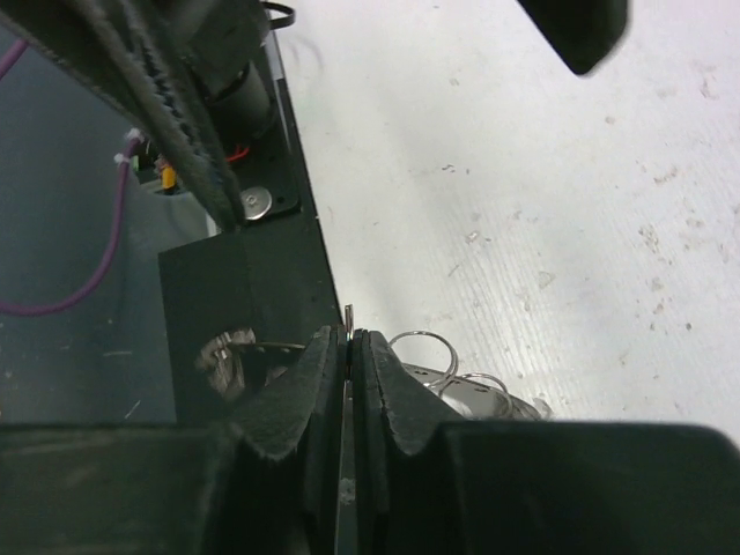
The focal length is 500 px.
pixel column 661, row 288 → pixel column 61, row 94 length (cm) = 55.4
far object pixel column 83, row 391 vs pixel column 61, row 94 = pixel column 61, row 94
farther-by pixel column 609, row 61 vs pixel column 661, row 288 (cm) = 6.6
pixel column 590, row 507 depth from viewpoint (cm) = 3.2
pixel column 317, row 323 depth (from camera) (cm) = 36.8
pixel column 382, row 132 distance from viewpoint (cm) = 41.6
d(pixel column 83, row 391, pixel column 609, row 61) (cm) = 49.1
